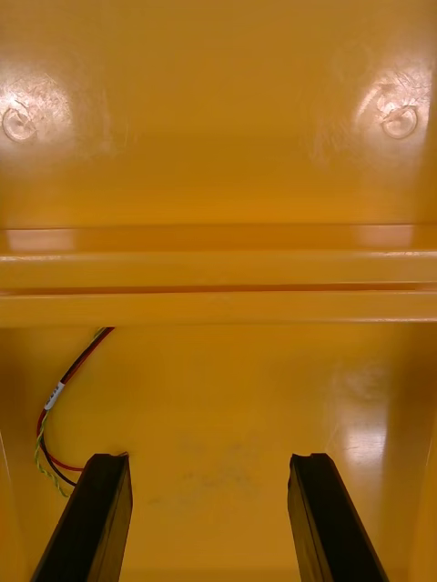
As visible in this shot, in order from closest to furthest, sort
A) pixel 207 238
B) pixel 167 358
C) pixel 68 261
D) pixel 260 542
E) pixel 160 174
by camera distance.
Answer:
1. pixel 68 261
2. pixel 207 238
3. pixel 160 174
4. pixel 167 358
5. pixel 260 542

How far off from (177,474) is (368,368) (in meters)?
0.15

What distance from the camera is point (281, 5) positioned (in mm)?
182

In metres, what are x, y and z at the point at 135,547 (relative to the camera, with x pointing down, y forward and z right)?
(0.199, 0.274, -0.058)

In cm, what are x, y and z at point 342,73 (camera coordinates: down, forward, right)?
(-11.7, 19.1, 7.1)

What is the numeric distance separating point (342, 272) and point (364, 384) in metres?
0.12

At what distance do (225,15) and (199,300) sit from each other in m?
0.15

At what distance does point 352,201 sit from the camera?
8.22 inches

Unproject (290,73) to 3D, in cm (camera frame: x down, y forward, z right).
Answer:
(-11.7, 19.1, 4.3)

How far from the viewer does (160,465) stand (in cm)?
25.4

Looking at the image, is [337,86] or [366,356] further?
[366,356]

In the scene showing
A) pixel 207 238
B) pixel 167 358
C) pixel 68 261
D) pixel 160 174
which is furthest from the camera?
pixel 167 358

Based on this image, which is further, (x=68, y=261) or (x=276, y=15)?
(x=276, y=15)

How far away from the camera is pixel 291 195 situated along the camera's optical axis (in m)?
0.21

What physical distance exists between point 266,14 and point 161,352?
7.81 inches

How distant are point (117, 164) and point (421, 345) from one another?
22.1cm

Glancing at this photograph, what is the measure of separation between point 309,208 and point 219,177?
0.180 ft

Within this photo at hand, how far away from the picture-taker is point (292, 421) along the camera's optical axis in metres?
0.25

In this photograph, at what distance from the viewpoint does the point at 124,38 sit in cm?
18.6

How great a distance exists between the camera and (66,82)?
7.52 inches

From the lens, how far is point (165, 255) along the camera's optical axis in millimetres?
151

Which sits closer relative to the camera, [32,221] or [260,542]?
[32,221]

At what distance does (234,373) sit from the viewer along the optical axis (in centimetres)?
23.6
